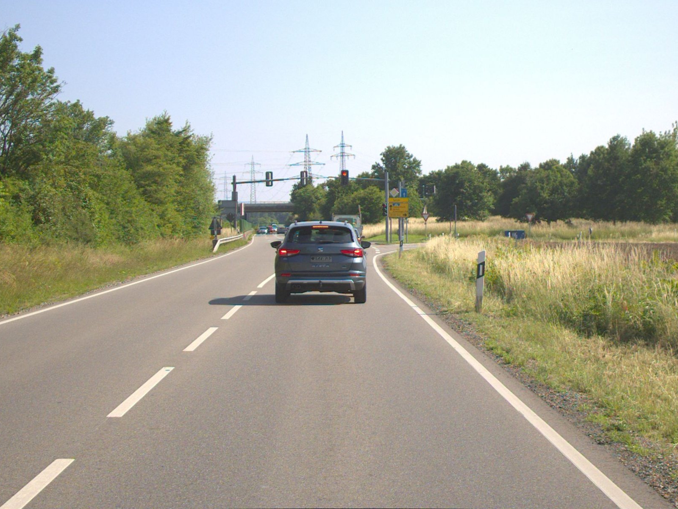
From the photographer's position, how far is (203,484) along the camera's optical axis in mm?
8622

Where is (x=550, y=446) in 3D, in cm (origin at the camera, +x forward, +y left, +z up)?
(1024, -149, -134)

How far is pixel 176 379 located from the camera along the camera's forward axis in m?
14.2

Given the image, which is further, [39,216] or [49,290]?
[39,216]

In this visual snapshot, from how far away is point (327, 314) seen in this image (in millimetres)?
24498

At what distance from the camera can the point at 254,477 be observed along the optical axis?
878cm

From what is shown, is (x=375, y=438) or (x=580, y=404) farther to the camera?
(x=580, y=404)

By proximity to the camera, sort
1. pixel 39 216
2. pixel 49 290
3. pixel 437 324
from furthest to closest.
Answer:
pixel 39 216 > pixel 49 290 > pixel 437 324

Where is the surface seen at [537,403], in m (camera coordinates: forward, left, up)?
(12.52, -1.72, -1.28)

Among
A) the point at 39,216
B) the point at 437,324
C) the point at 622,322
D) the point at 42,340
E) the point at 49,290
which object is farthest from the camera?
the point at 39,216

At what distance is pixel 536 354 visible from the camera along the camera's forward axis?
17.0 meters

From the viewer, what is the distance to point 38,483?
8.60 m

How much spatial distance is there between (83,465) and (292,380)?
5.14 meters

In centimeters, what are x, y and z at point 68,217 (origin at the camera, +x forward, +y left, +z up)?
(4740, 884, 120)

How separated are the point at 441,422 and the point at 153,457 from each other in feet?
8.79

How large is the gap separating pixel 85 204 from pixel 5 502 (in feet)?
150

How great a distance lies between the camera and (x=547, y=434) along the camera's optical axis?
10.7 metres

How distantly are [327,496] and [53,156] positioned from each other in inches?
1623

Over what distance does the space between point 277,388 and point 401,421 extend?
2427 millimetres

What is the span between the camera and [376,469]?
9069mm

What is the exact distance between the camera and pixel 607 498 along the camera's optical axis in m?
8.25

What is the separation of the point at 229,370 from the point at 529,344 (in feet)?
16.6
